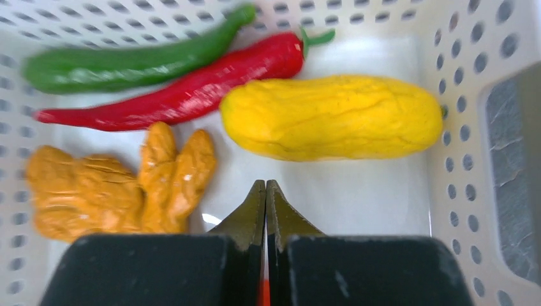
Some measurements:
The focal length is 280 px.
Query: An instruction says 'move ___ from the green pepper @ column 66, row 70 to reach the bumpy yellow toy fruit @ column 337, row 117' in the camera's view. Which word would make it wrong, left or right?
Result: left
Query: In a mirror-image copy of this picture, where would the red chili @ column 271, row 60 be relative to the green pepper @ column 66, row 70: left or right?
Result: left
